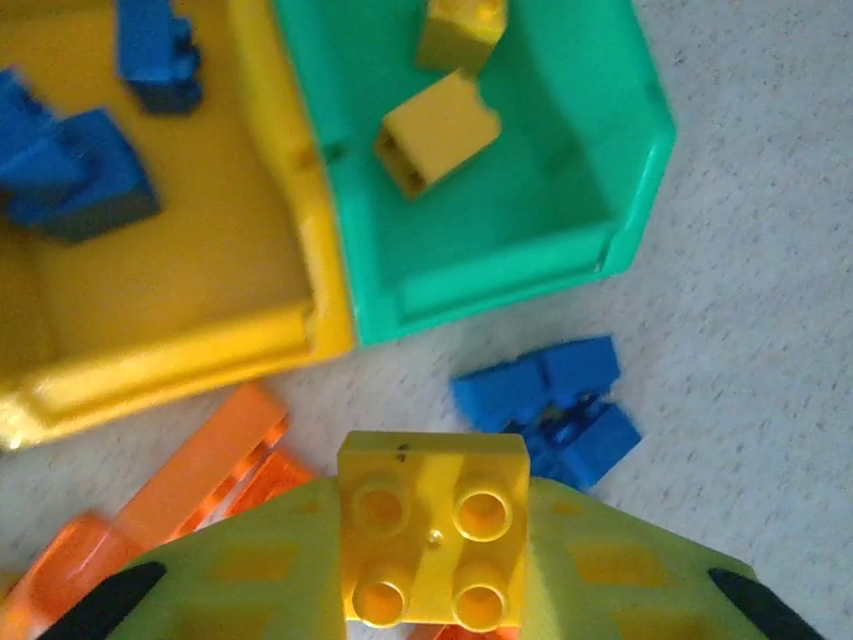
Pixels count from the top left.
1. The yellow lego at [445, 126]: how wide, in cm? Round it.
3 centimetres
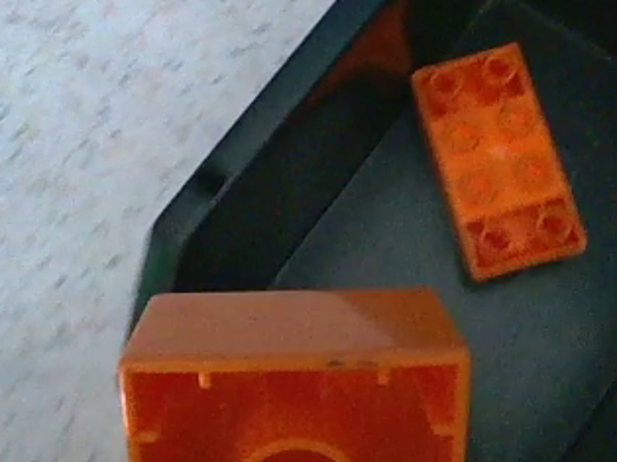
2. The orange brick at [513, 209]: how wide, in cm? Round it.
3 centimetres
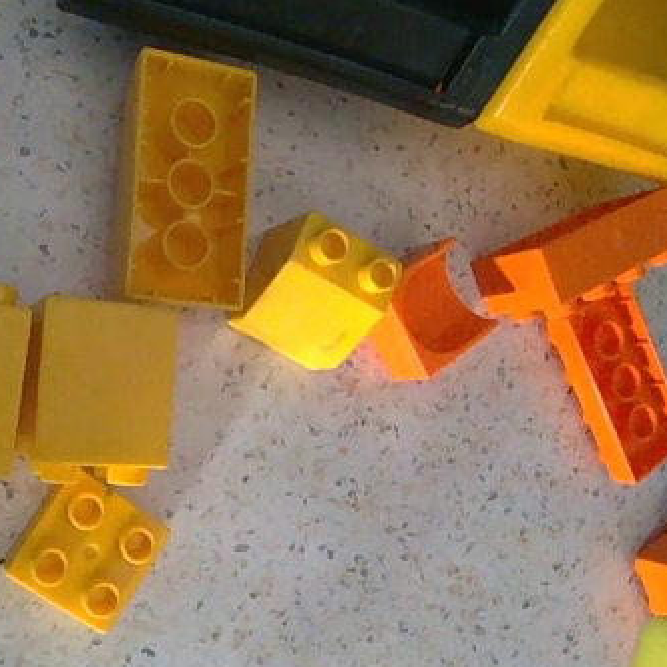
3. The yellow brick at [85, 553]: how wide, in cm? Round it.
3 centimetres
